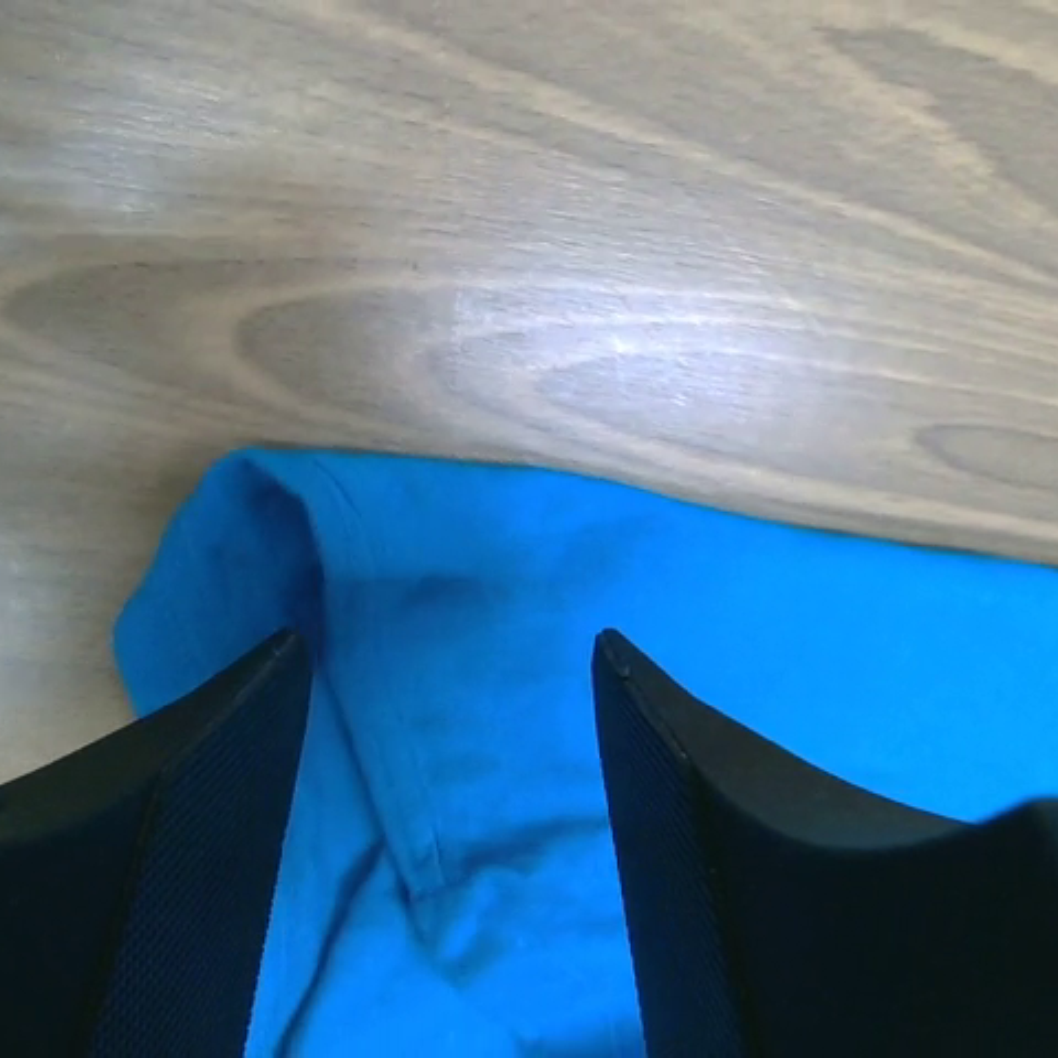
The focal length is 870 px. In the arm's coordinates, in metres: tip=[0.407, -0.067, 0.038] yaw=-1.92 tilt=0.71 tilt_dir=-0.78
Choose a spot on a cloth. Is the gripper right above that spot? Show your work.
Cloth: at (448, 915)
Going straight down, the gripper lands at: (414, 613)
Gap right in the picture ≈ 0.006 m
Gap up in the picture ≈ -0.068 m
Picture right, in the arm's axes = (cos(yaw), sin(yaw)) = (cos(-1.92), sin(-1.92)) = (-0.342, -0.940)
Picture up, in the arm's axes = (-sin(yaw), cos(yaw)) = (0.940, -0.342)
Move = gap right × picture right + gap up × picture up = 0.006 × (-0.342, -0.940) + (-0.068) × (0.940, -0.342) = (-0.066, 0.018) m
New position = tip + move = (0.407, -0.067) + (-0.066, 0.018) = (0.341, -0.049) m
Distance to move = √((-0.066)² + 0.018²) = 0.068 m
Lined up (within 0.02 m)? 0.068 ≥ 0.02, so no
